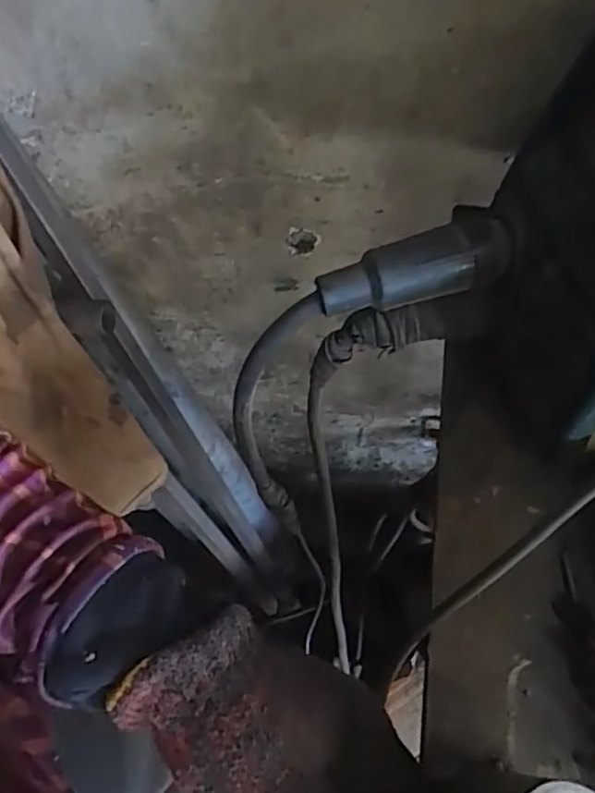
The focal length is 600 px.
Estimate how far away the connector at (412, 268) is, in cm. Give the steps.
Edges: (317, 292), (508, 239)
Actual span ~ 10.8 cm
Span in pixels = sqrt((508 - 317)**2 + (292 - 239)**2) = 198 px
Depth = focal length * actual span / span in pixels = 600 * 10.8 / 198 = 32.7 cm
